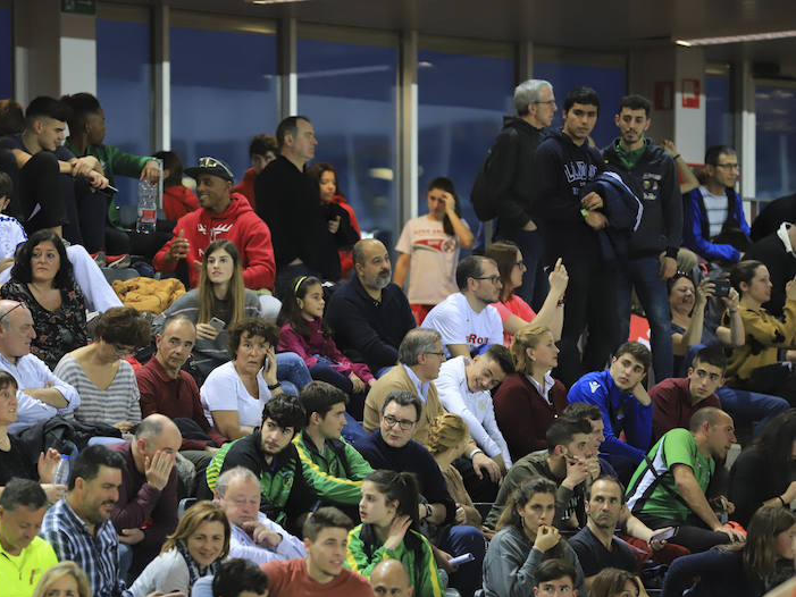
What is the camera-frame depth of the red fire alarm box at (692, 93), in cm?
3428.1
